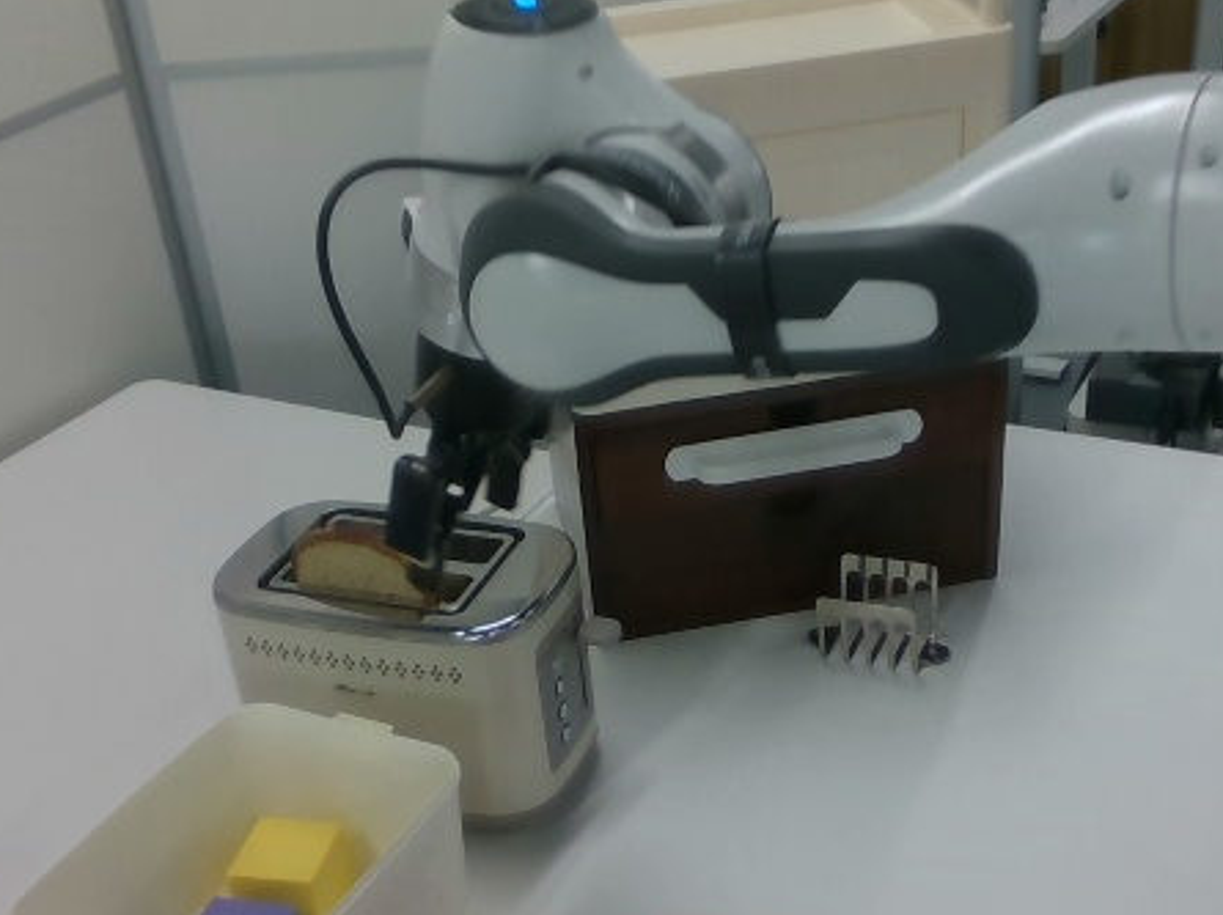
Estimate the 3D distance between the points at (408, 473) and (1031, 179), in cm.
39.1
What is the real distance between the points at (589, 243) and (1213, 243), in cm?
24.8
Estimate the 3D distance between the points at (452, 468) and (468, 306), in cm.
20.0
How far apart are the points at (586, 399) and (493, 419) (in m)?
0.167
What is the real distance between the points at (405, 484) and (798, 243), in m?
0.319
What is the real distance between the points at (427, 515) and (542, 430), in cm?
13.8
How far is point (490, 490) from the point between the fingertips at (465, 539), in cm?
4.4
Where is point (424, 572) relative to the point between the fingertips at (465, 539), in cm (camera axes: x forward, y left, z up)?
-5.3, 1.9, -2.1
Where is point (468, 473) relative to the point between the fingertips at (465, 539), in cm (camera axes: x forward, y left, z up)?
-7.4, -0.8, 3.5
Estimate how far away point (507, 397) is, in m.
0.906
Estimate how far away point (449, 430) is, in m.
0.921
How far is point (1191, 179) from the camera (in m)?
0.630
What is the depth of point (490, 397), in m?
0.902
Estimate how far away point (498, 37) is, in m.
0.764
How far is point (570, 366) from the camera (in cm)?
73.2
